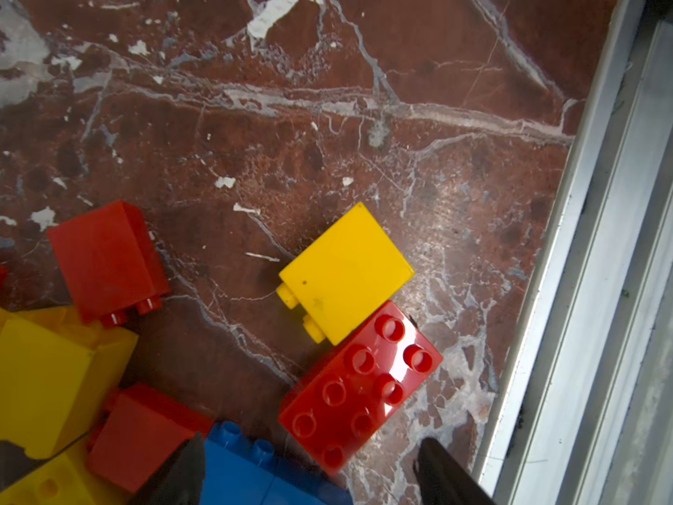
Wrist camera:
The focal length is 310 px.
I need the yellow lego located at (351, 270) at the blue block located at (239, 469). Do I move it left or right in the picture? left
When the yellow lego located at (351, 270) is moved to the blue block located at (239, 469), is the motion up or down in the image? down
